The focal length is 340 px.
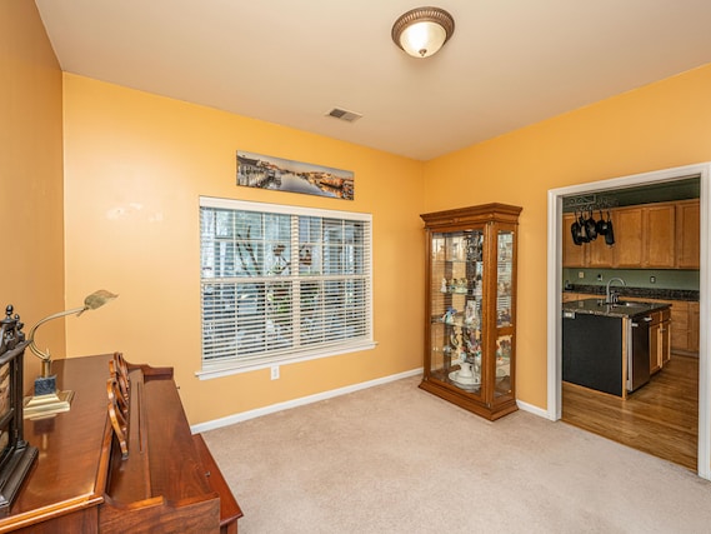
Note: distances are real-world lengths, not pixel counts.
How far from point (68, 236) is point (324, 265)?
212cm

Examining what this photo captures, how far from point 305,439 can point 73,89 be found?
3.19 m

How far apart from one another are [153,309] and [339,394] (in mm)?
2047

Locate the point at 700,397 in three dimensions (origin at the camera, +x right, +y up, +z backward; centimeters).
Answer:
(238, -90, -229)

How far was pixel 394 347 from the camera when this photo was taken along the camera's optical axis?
4201 millimetres

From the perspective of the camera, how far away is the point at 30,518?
72 centimetres

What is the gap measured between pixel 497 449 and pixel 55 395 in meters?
2.79

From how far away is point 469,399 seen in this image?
336 centimetres

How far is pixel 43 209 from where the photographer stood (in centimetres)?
196

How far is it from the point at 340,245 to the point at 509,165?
1.97 m

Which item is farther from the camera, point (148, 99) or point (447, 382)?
point (447, 382)

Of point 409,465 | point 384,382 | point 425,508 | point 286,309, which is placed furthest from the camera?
point 384,382

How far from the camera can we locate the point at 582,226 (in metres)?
5.07

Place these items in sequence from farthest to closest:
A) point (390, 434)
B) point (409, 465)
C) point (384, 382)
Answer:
point (384, 382), point (390, 434), point (409, 465)

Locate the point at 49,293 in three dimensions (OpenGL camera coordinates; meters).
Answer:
(-1.85, -0.16, -2.06)

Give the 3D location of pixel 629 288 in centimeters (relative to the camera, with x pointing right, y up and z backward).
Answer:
(490, -38, -595)

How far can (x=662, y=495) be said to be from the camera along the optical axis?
82.2 inches

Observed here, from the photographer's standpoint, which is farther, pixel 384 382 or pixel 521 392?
pixel 384 382

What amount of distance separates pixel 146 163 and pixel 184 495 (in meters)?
2.54

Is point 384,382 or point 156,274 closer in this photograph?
point 156,274

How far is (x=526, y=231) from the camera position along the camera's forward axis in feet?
11.0

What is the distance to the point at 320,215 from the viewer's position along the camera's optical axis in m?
3.58

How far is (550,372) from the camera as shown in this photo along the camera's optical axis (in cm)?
312
